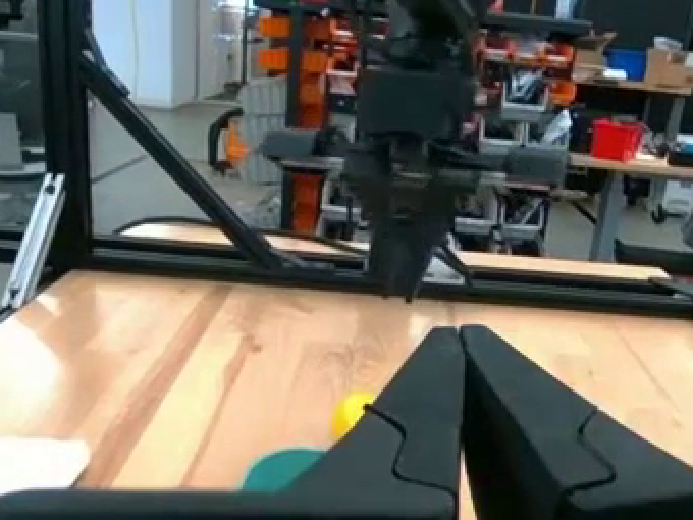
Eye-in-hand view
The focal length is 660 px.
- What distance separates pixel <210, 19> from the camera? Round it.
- 189 inches
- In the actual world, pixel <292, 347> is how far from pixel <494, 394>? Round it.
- 21 inches
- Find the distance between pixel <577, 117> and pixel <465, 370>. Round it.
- 90 inches
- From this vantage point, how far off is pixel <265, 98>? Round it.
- 102 inches
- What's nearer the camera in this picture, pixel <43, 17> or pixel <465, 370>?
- pixel <465, 370>
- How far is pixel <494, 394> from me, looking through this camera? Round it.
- 3 inches
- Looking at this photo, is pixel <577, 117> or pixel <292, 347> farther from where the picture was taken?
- pixel <577, 117>
